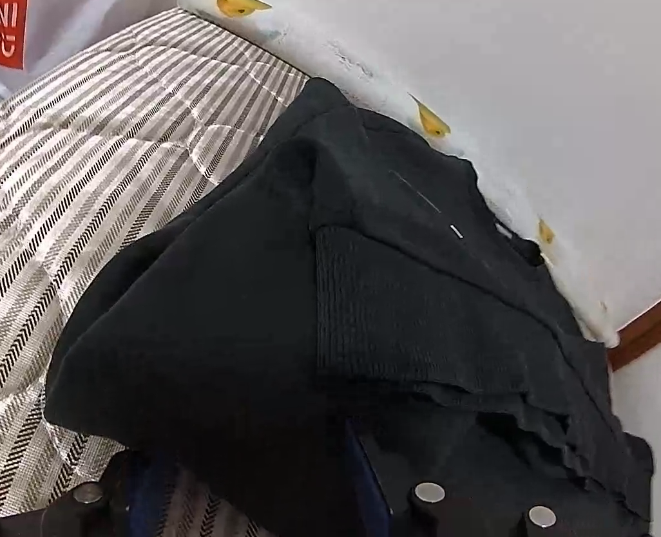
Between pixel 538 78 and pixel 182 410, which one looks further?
pixel 538 78

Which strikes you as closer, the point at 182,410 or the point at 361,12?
the point at 182,410

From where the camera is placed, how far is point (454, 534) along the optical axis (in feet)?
0.200

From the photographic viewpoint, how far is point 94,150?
15.7 cm

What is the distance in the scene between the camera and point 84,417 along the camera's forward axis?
0.083m

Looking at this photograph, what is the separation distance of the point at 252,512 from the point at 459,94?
481 millimetres

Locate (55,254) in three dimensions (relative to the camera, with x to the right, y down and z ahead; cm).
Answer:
(-9.7, -0.8, 11.8)

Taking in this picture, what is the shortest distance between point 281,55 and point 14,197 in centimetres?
32.0

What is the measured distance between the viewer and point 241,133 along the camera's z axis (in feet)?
0.783

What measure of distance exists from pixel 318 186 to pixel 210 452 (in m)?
0.110

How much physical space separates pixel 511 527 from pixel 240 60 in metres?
0.364

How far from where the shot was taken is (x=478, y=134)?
473 millimetres

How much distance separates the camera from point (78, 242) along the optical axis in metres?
0.127

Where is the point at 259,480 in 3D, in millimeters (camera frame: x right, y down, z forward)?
(-18, 58, 97)

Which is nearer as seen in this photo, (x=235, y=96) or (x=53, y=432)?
(x=53, y=432)

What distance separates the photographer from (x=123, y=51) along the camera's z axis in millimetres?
225

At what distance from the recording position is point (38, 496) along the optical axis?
0.072 meters

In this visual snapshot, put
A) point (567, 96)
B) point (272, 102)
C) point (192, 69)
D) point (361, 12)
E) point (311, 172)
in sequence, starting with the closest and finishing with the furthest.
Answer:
point (311, 172), point (192, 69), point (272, 102), point (361, 12), point (567, 96)

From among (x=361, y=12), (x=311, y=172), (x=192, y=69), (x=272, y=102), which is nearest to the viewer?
(x=311, y=172)

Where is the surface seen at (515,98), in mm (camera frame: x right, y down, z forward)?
(242, -217, 434)

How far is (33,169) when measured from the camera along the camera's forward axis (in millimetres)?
130

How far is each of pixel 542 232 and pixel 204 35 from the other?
0.490m
